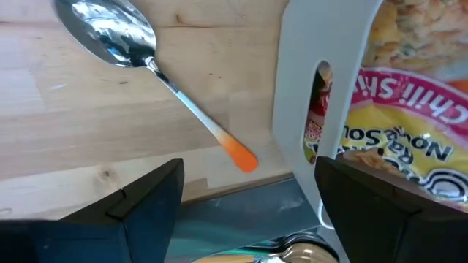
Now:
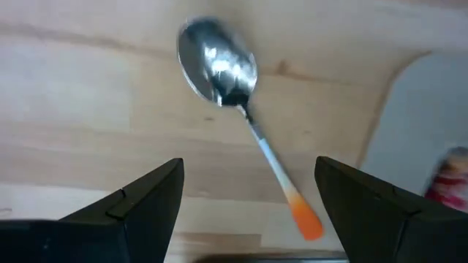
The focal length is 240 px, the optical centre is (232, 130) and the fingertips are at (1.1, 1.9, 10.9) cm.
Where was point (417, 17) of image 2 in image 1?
out of view
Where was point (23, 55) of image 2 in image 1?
out of view
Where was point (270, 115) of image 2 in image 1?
[179, 67]
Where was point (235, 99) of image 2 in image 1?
[141, 58]
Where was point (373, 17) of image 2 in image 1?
out of view
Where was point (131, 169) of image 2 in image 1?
[62, 146]
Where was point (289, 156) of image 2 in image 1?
[209, 102]
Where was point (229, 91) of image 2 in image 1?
[129, 49]
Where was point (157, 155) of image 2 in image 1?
[83, 127]
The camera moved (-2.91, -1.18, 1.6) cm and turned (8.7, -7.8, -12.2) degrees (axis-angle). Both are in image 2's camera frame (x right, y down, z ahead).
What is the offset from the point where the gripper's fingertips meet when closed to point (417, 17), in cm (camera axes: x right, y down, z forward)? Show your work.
Match in image 1: out of view, so can't triangulate
Depth by eye ≈ 13.0 cm
Right of the camera ≈ 10.2 cm
Down from the camera ≈ -6.3 cm
From the fingertips = (right, down, depth) − fingertips = (10.2, -6.3, 13.0) − (1.1, 1.9, 10.9) = (9.1, -8.2, 2.1) cm
Between the fingers? no
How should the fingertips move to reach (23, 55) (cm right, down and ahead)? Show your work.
Match in image 1: out of view, so can't triangulate
Depth by eye ≈ 12.5 cm
Right of the camera = (x − centre x) × depth ÷ focal length = (23 − 232) × 12.5 ÷ 240 = -10.9 cm
Down from the camera = (y − centre y) × depth ÷ focal length = (55 − 130) × 12.5 ÷ 240 = -3.9 cm
From the fingertips = (right, down, depth) − fingertips = (-10.9, -3.9, 12.5) − (1.1, 1.9, 10.9) = (-12.0, -5.8, 1.6) cm
Between the fingers? no
